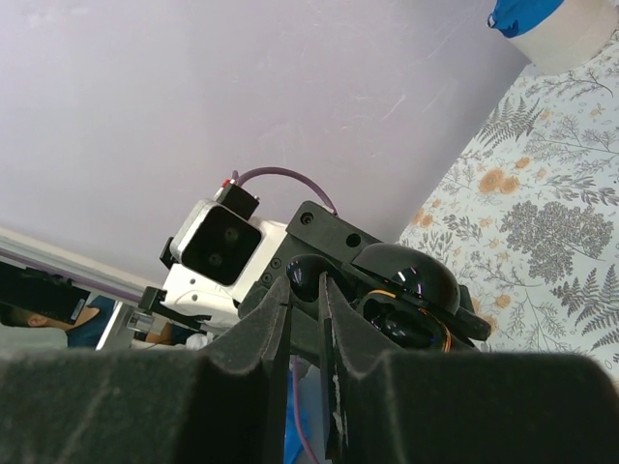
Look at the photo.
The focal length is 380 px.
Input: Estimate depth: the point at (313, 45). No need to be exact.
Output: 64 cm
Input: Which one's nearer, the point at (336, 309) or the point at (29, 167)?
Output: The point at (336, 309)
Input: Give me the depth of the point at (477, 222). No need to be exact.
Output: 61 cm
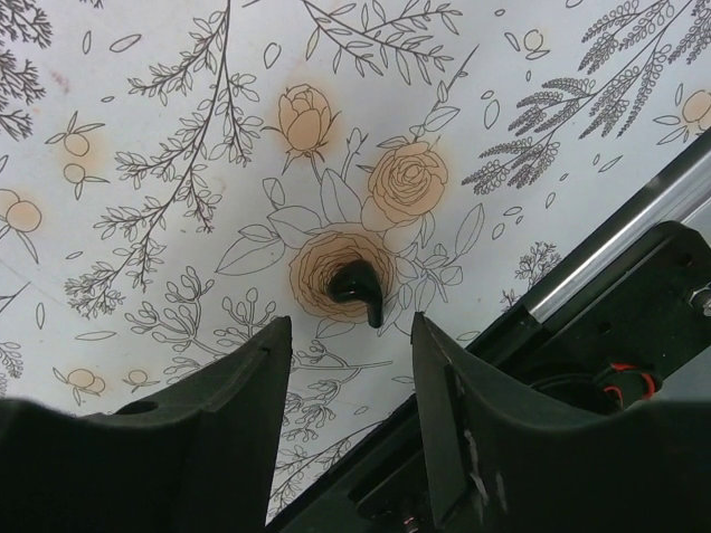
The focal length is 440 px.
Input: Estimate depth: the point at (448, 429). No need to be exact.
Output: 10 cm
Input: Give me the depth of the point at (341, 180). No need to be exact.
Output: 14 cm
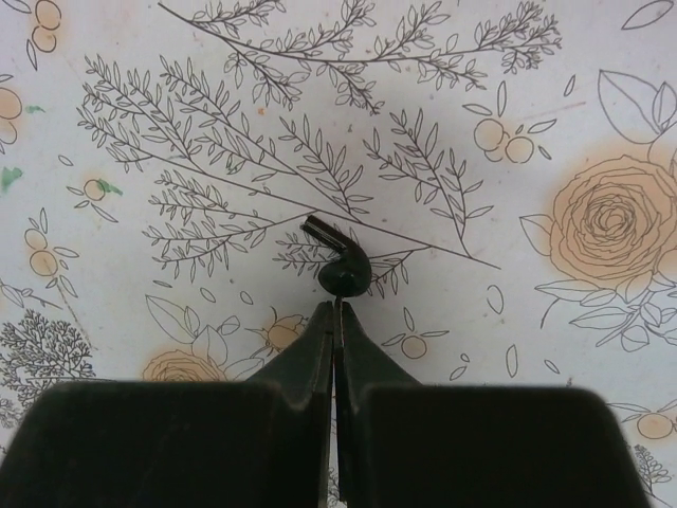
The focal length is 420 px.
Input: Estimate depth: the point at (456, 181). No need to be exact.
Output: 13 cm
Input: Give me the depth of the point at (493, 109). No need to be exact.
Output: 12 cm
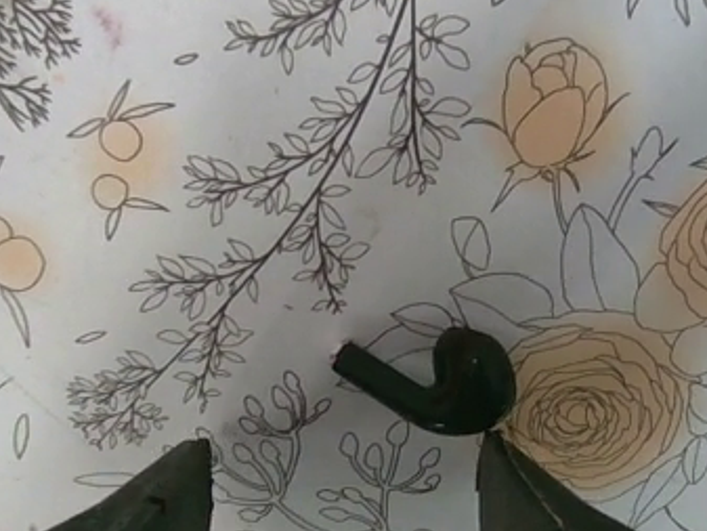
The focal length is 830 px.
Input: Estimate depth: the point at (139, 504). No need to be exact.
Output: 11 cm
Input: Give me the depth of the point at (630, 236). No need to be exact.
Output: 14 cm
